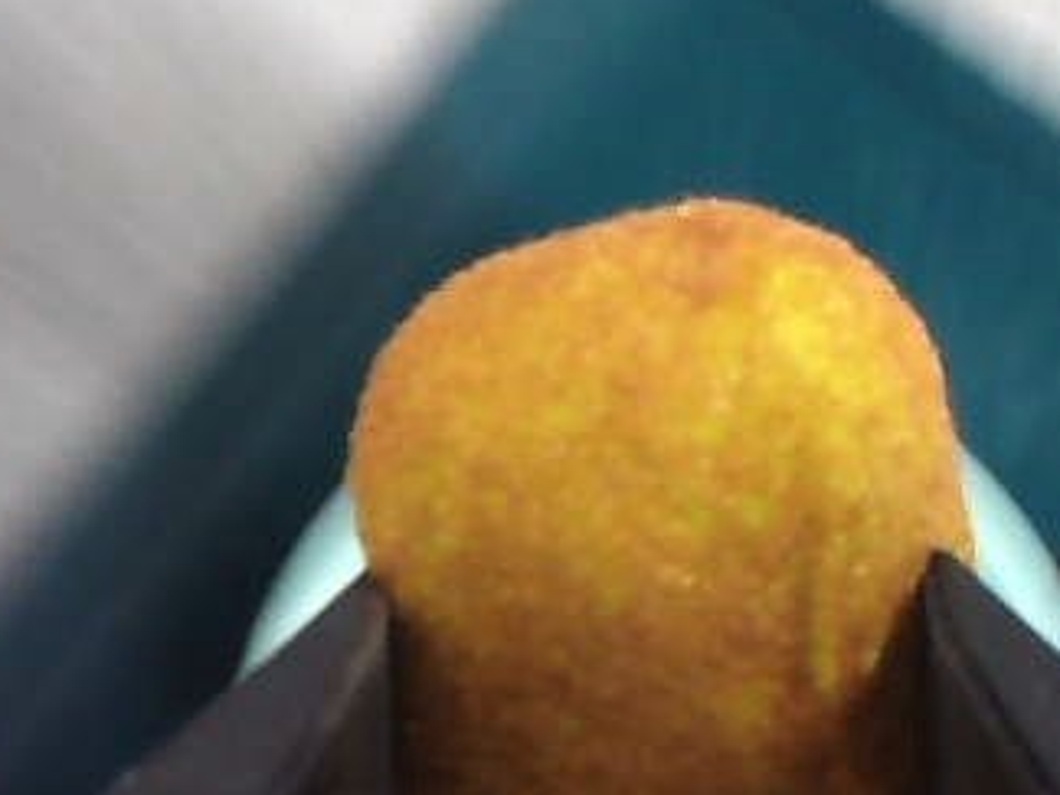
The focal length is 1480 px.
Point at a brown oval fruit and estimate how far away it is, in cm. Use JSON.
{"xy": [655, 462], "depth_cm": 10.6}
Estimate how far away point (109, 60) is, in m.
0.288
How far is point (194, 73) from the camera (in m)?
0.290
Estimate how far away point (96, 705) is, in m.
0.254
